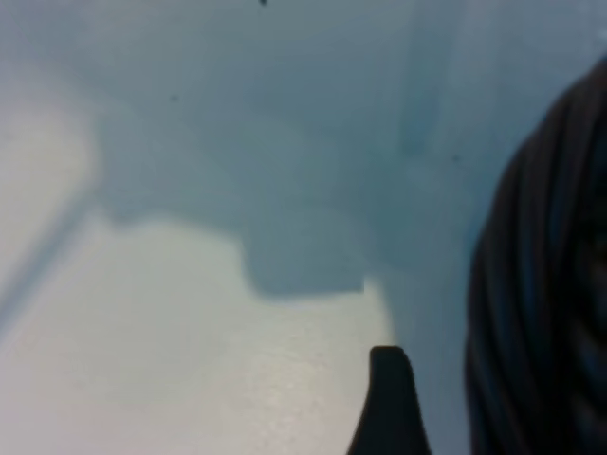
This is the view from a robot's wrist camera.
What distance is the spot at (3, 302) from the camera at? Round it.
~12 centimetres
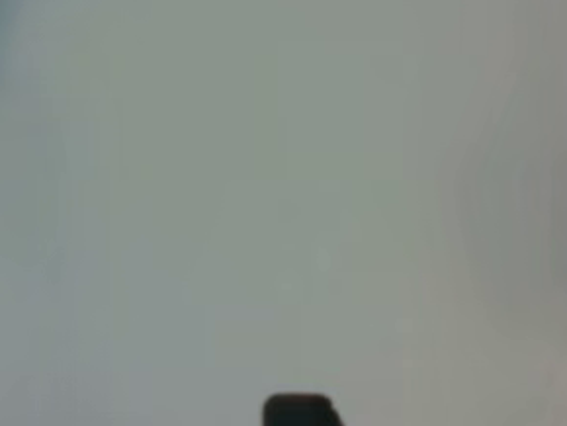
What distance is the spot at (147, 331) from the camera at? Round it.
~36 centimetres
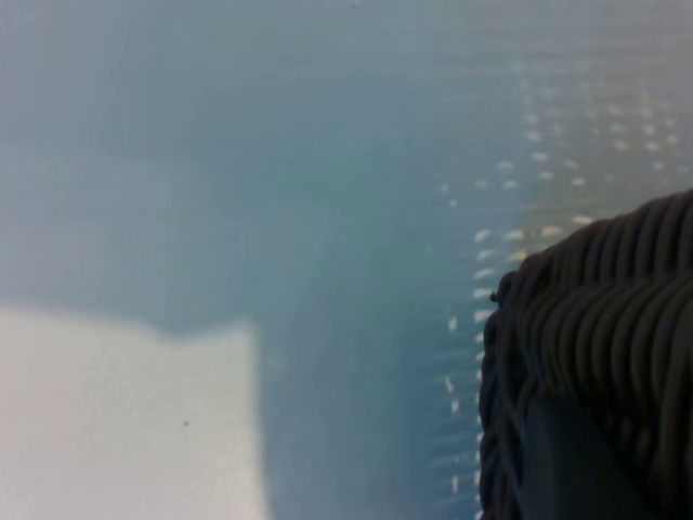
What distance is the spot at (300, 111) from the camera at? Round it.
~13 centimetres
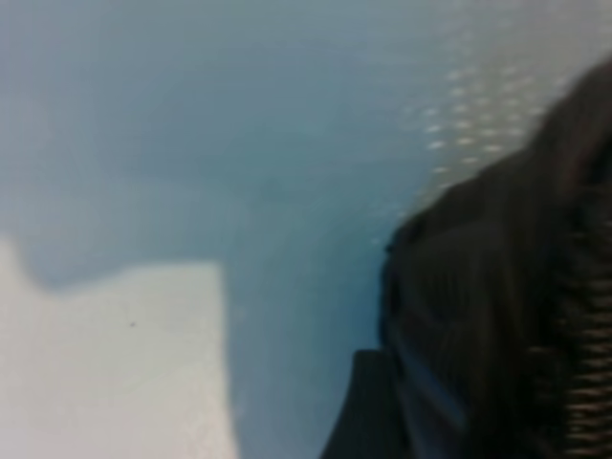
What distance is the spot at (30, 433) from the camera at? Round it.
~12 centimetres
